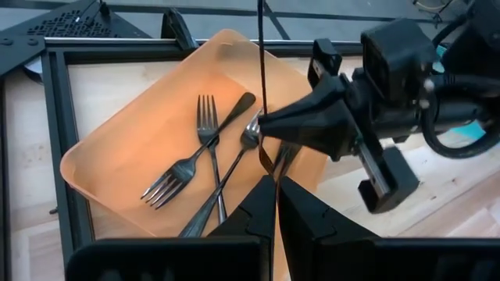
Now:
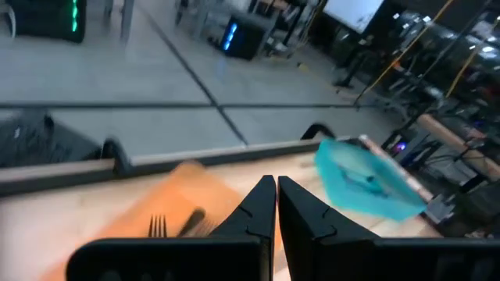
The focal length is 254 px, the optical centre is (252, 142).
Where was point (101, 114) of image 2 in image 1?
[152, 17]
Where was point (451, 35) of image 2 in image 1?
out of view
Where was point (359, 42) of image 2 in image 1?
out of view
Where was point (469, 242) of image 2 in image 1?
on the gripper
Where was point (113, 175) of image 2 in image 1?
[177, 49]
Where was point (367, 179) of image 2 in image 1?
hidden
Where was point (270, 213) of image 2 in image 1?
on the gripper
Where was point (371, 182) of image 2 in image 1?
hidden
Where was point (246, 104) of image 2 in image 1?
[303, 12]
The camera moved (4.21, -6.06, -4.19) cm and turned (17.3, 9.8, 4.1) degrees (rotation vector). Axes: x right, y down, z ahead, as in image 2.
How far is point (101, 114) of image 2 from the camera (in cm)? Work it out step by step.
Match in image 1: (152, 17)
Lens distortion: small
With the camera's turn undone = (152, 17) rotated by (-17.3, -9.8, -4.1) degrees = (104, 105)
Disparity in y = 105 − 114 = -9 px, too small to triangulate
Estimated depth ≈ 162.8 cm
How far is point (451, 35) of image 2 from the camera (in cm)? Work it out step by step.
Match in image 1: out of view, so can't triangulate
Estimated depth ≈ 368.6 cm
